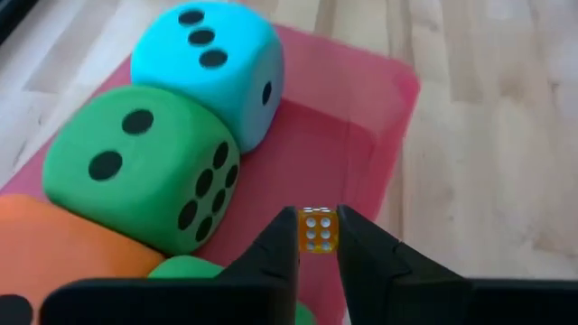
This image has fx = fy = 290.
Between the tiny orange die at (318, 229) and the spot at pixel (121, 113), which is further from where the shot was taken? spot at pixel (121, 113)
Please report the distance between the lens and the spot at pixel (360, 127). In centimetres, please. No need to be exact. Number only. 24
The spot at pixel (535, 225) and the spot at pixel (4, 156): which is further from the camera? spot at pixel (4, 156)
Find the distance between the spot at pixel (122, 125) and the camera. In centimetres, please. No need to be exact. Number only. 15
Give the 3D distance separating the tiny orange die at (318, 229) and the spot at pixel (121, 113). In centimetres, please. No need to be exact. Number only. 12
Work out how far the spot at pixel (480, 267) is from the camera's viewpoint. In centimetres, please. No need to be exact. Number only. 19
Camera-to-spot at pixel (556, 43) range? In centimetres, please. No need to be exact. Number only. 28
